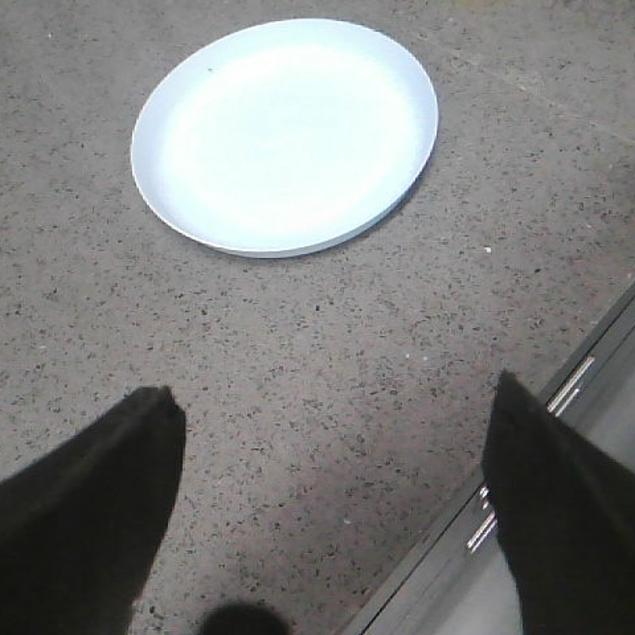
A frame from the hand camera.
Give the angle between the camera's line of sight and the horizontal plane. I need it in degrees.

60 degrees

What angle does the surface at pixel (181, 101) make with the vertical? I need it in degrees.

52 degrees

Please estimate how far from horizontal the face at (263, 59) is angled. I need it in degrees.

33 degrees

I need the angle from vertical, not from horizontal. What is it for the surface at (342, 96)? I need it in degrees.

88 degrees

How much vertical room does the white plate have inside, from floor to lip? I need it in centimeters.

1.7 cm

